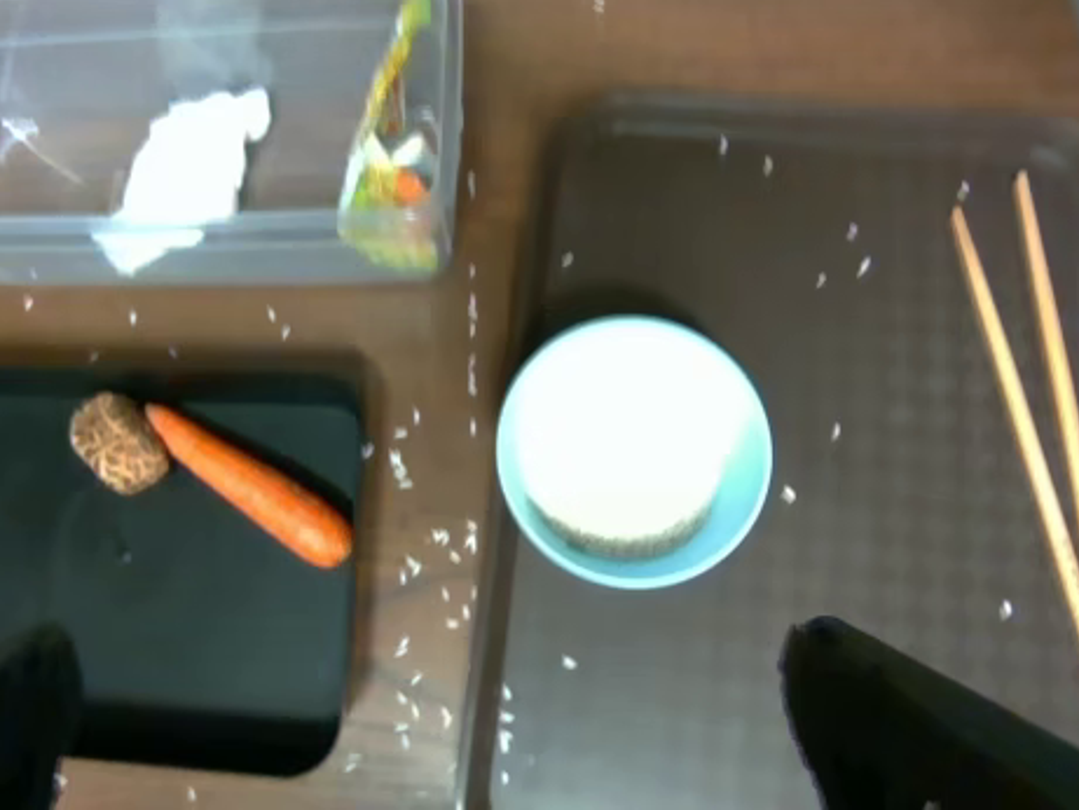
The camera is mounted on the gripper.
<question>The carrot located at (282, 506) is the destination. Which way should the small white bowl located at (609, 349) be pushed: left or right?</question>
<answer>left</answer>
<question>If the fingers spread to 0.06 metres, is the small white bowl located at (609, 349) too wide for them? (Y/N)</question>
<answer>Y</answer>
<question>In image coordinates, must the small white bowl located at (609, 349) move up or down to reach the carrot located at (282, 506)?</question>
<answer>down</answer>
